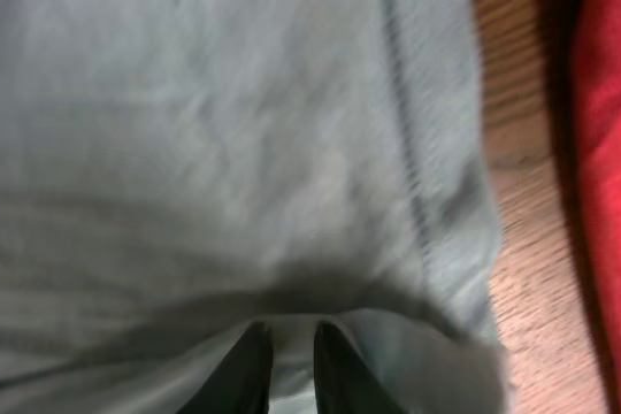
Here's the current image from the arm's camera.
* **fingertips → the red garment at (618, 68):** 11cm
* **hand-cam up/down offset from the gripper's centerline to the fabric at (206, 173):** up by 4cm
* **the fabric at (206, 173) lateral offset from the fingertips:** left by 2cm
